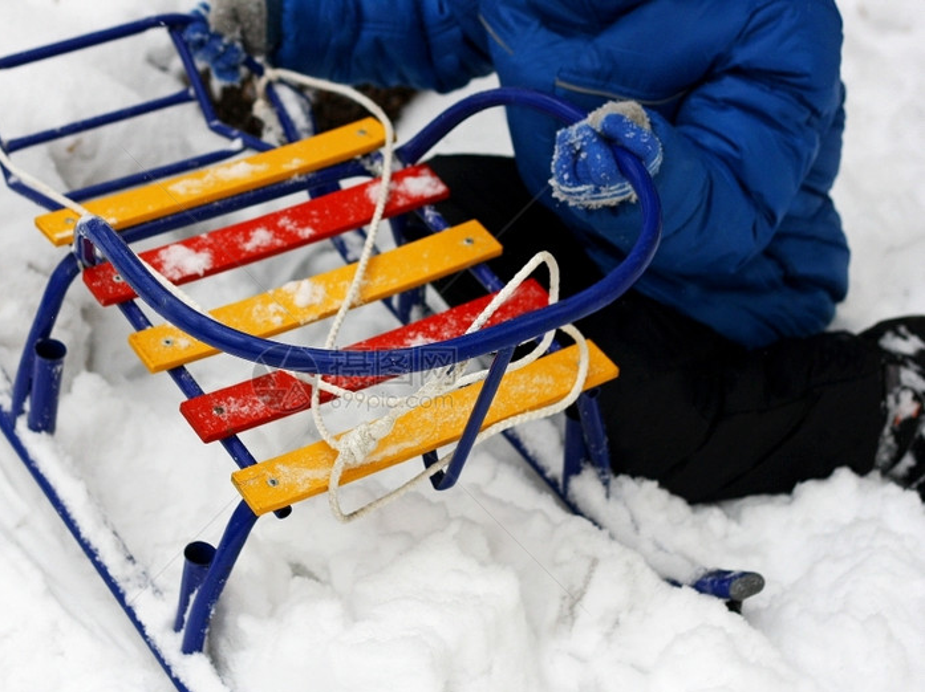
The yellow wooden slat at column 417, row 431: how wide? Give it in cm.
2.8 cm
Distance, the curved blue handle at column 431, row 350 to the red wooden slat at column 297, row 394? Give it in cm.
20.7 cm
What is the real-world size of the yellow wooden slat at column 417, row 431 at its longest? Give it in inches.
11.1 in
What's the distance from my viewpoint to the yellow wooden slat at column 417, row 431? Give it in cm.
130.4 cm
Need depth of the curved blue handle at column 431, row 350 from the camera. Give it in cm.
113.1 cm
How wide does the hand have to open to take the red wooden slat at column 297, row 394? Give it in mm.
31 mm
